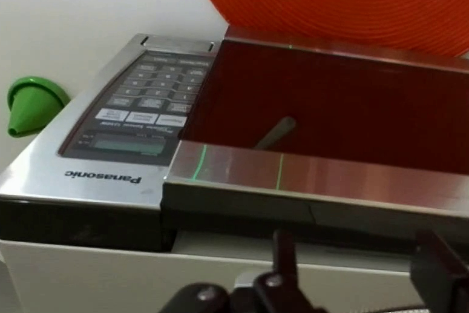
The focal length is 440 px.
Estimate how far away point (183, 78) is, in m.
0.360
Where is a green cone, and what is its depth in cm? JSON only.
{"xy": [33, 107], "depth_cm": 47.8}
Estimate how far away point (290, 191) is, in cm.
22.2
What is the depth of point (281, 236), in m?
0.160
